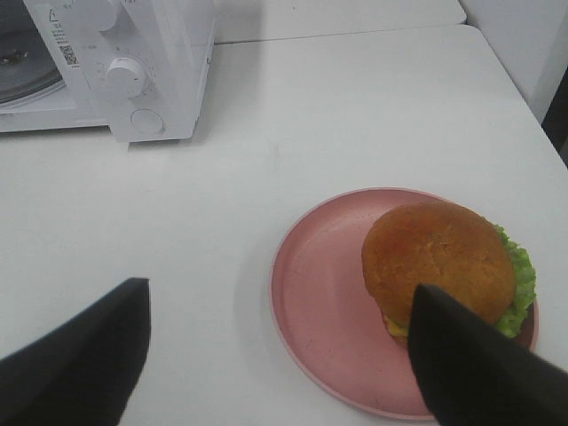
From the surface at (287, 54), how far is the surface at (549, 74)? Use a full sentence. -> A string stretched from the surface at (287, 54) to the surface at (549, 74) would measure 33.0cm.
Could you estimate how far the surface at (161, 180) is from the camera? Use a full sentence. -> The z-distance from the camera to the surface at (161, 180) is 49.9cm.
Which has the larger distance to the camera, the surface at (32, 256) or the surface at (43, 61)? Use a full sentence. -> When the surface at (32, 256) and the surface at (43, 61) are compared by camera distance, the farther is the surface at (43, 61).
What distance separates the surface at (198, 336) from the camera? Use a full sentence. -> The surface at (198, 336) appears at a camera distance of 36.7cm.
Estimate depth: the surface at (177, 45). Use a full sentence. -> The scene depth at the surface at (177, 45) is 48.1cm.
